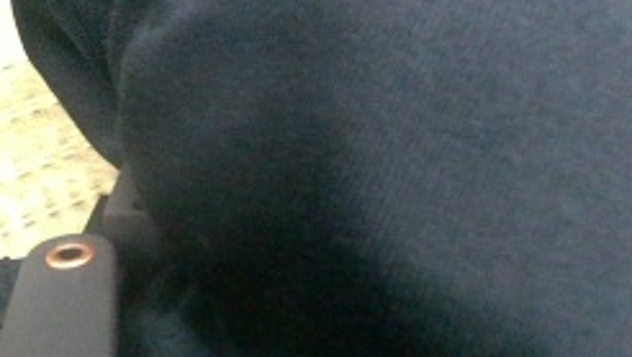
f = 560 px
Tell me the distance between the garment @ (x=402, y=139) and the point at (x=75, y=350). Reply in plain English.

The real-world distance between the garment @ (x=402, y=139) and the point at (x=75, y=350) is approximately 4.3 centimetres.

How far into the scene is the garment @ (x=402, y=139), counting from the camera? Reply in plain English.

From the look of it, the garment @ (x=402, y=139) is 5.8 centimetres from the camera.

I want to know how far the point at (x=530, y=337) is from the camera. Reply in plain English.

From where the picture was taken, the point at (x=530, y=337) is about 5.8 centimetres away.

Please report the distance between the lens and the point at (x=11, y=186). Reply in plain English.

Seen from the camera, the point at (x=11, y=186) lies at a depth of 22.7 centimetres.

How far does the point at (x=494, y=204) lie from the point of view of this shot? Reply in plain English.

The camera is separated from the point at (x=494, y=204) by 5.9 centimetres.

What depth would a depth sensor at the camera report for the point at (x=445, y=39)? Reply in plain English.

Seen from the camera, the point at (x=445, y=39) lies at a depth of 5.8 centimetres.

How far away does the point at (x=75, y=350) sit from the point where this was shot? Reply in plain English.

The z-distance from the camera to the point at (x=75, y=350) is 6.1 centimetres.

